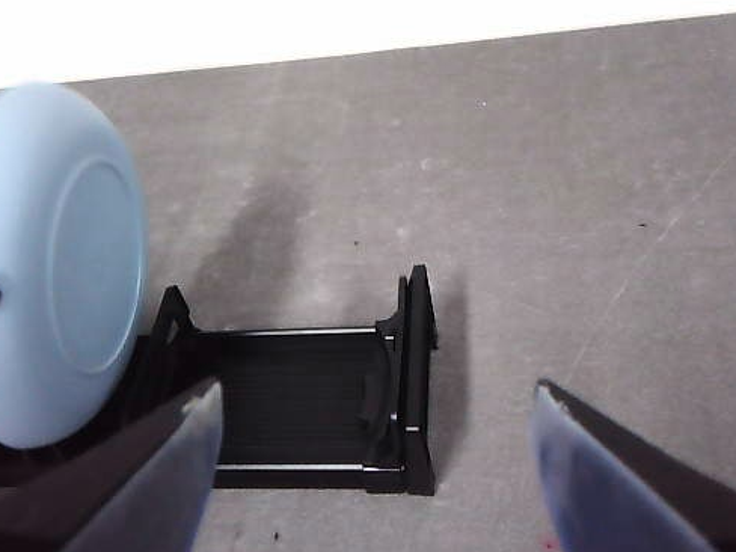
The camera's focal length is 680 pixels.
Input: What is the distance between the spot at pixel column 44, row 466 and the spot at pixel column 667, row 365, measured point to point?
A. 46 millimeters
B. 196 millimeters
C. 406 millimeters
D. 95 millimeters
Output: C
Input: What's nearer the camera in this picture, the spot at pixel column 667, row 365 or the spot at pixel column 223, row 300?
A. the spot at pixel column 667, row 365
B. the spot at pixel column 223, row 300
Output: A
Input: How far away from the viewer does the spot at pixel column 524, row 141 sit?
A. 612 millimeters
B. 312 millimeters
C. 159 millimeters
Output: A
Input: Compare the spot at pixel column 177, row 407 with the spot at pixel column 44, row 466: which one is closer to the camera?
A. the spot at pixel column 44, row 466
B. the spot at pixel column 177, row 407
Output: B
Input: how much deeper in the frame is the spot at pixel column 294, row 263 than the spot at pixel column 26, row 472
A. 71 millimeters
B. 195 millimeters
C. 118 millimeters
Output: C
